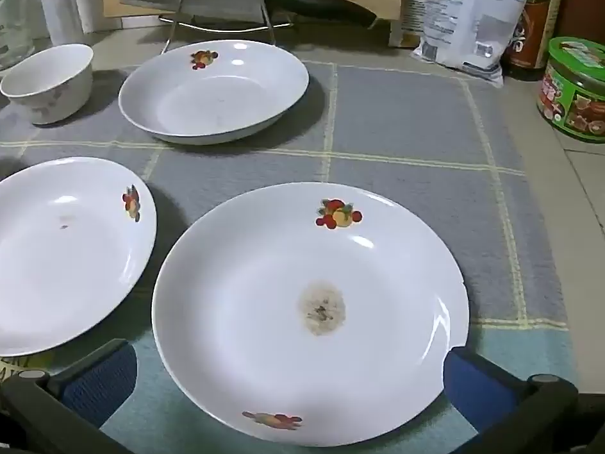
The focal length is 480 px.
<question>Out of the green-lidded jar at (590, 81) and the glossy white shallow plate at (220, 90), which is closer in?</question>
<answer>Pretty sure it's the green-lidded jar.</answer>
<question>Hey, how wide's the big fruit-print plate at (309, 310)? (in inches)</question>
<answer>Just about 7.0in.</answer>
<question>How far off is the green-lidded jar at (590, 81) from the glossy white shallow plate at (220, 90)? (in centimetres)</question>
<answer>roughly 36.7cm</answer>
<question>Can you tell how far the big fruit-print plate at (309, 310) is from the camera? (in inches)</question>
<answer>The camera is 11.1in from the big fruit-print plate at (309, 310).</answer>
